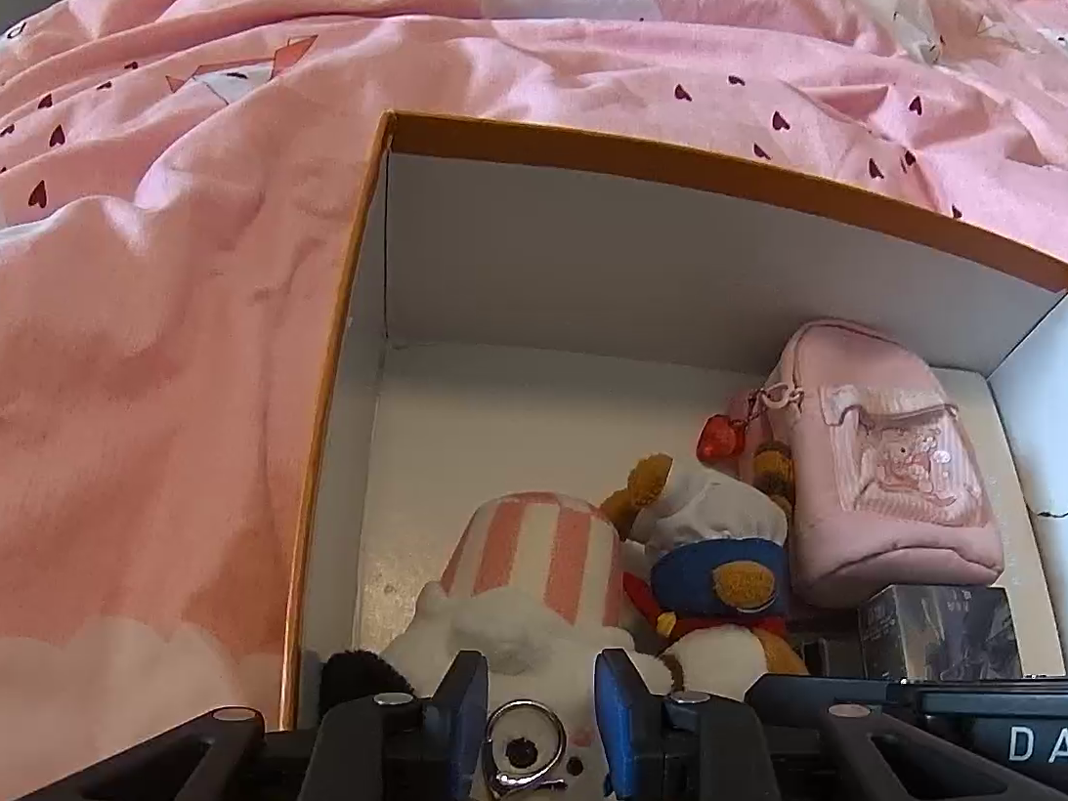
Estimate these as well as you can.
The photo places the open orange-rimmed box at (724,169) at a depth of 22.2 cm.
The real-world width of the pink striped hat at (529,565) is close to 4.7 cm.
The photo places the pink striped hat at (529,565) at a depth of 19.6 cm.
